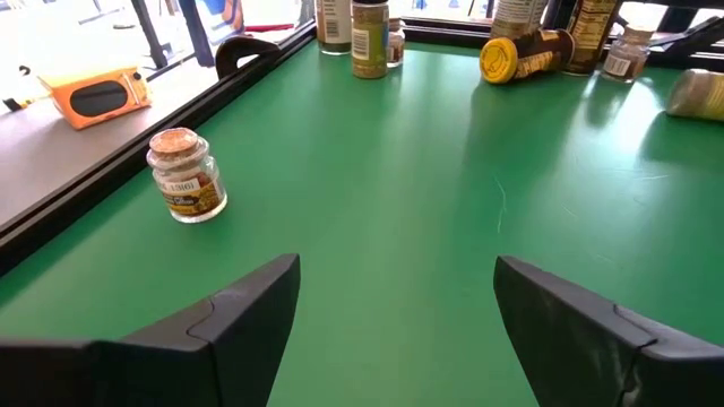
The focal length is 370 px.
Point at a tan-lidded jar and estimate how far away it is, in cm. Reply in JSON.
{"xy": [186, 175], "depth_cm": 24.1}
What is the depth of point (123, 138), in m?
1.888
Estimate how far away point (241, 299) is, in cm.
7.3
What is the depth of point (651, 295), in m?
0.218
